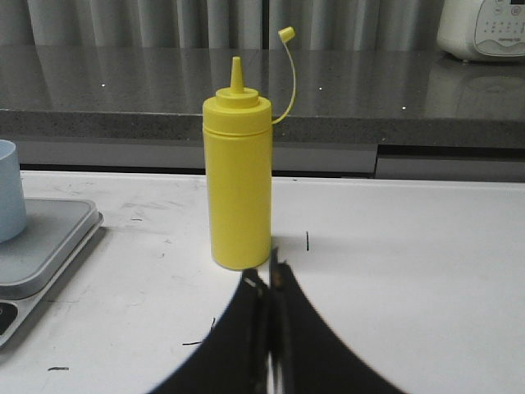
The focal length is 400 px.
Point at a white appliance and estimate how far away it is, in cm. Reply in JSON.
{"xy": [484, 28], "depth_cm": 82.6}
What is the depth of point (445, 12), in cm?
91.3
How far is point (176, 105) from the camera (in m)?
0.594
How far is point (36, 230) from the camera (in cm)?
40.6
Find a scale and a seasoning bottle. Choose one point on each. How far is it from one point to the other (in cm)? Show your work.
Scale: pixel (41, 247), depth ≈ 38.2 cm
Seasoning bottle: pixel (239, 191), depth ≈ 36.0 cm
Offset across the image ≈ 19.4 cm
Depth offset = 38.2 − 36.0 = 2.2 cm
Straight-line distance = √(offset across the image² + depth offset²) = √(19.4² + 2.2²) = 19.5 cm
